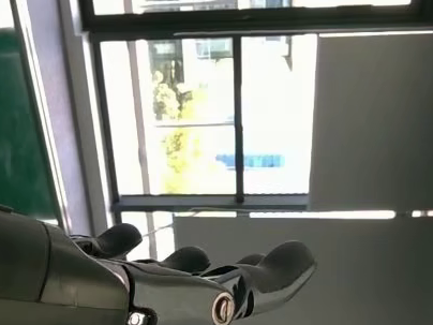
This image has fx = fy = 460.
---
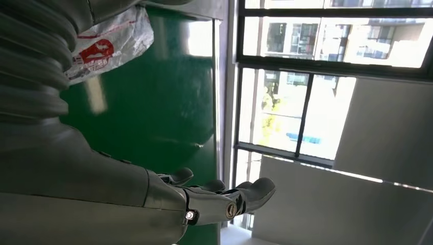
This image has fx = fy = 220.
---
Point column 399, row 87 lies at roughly 1.7 metres from the camera.
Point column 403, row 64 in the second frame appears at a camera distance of 1.7 metres.
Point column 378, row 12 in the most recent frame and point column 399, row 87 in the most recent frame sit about 0.6 metres from each other.
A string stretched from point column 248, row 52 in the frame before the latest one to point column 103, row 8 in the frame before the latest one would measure 0.8 metres.
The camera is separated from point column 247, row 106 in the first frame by 2.3 metres.
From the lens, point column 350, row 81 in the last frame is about 1.9 metres away.
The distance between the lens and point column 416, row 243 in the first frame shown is 2.3 metres.
